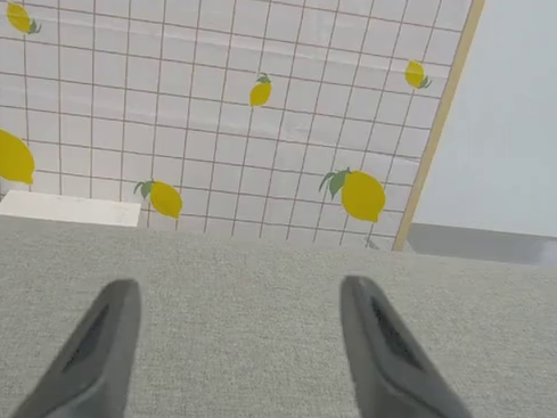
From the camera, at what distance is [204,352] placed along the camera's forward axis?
29.7 centimetres

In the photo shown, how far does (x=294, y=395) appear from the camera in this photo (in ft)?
0.914

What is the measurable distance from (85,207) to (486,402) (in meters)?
0.741

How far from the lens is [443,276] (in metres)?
0.444

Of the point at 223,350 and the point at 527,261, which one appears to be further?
the point at 527,261

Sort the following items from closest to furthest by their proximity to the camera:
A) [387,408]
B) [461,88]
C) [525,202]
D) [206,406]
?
1. [387,408]
2. [206,406]
3. [461,88]
4. [525,202]

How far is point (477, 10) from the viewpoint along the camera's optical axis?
34.50 inches

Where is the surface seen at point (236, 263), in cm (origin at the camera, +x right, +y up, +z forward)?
(-3.1, -3.9, 39.6)

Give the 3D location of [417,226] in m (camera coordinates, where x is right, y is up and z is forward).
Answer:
(0.294, -0.037, 1.241)

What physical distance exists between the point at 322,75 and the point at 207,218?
29.7cm

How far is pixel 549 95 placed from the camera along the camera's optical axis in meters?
1.144

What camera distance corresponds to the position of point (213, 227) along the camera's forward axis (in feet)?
3.139

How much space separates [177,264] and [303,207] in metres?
0.612

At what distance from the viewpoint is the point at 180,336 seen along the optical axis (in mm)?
306

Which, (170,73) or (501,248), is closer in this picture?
(170,73)

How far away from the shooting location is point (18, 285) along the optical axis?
1.061ft

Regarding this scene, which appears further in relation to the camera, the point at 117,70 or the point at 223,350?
the point at 117,70

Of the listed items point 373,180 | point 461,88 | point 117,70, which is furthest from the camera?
point 461,88

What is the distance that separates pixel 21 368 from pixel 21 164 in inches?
27.69

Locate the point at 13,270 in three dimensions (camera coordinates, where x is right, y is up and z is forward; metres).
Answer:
(-0.169, -0.038, 0.337)

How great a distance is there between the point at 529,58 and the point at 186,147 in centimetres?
66.4

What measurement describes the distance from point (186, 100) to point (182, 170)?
115 millimetres

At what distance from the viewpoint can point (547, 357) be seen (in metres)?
0.357
